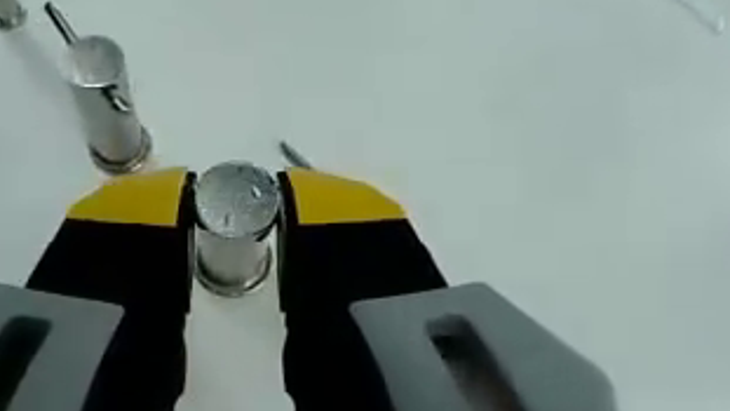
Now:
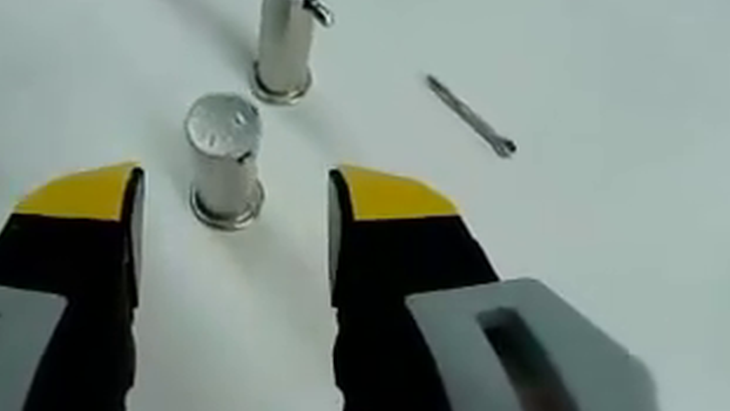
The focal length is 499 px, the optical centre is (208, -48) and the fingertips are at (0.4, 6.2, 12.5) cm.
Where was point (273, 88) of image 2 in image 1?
[111, 158]
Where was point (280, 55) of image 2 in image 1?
[106, 131]
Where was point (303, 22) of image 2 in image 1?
[106, 107]
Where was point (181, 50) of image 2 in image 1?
[33, 109]
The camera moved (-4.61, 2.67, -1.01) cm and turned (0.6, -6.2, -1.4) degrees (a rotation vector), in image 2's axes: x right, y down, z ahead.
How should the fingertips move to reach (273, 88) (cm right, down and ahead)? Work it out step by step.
Match in image 1: (111, 158)
Lens distortion: too large to triangulate
Depth ≈ 19.3 cm
Right of the camera ≈ 2.6 cm
Down from the camera ≈ 5.4 cm
From the fingertips = (right, down, depth) - fingertips = (2.6, 5.4, 19.3) - (0.4, 6.2, 12.5) = (2.2, -0.8, 6.8) cm
Between the fingers? no
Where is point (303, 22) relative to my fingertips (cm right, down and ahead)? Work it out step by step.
Match in image 1: (106, 107)
Lens distortion: small
With the camera's turn undone = (106, 107) rotated by (-0.6, 6.2, 1.4) degrees = (157, 108)
Parallax in x = 157 - 303 = -146 px
Pixels from centre = 157 - 208 = -51 px
Depth = (focal length * move right - pixels from centre * move ahead) / parallax = (499 * (-4.61) - (-51) * (-1.01)) / (-146) = (-2300.39 - 51.51) / (-146) = -2351.9 / (-146) = 16.1 cm
Right of the camera = (x - centre x) * depth / focal length = (303 - 208) * 16.1 / 499 = 3.1 cm
Down from the camera = (y - centre y) * depth / focal length = (22 - (-48)) * 16.1 / 499 = 2.3 cm
From the fingertips = (right, down, depth) - fingertips = (3.1, 2.3, 16.1) - (0.4, 6.2, 12.5) = (2.7, -3.9, 3.6) cm
Between the fingers? no
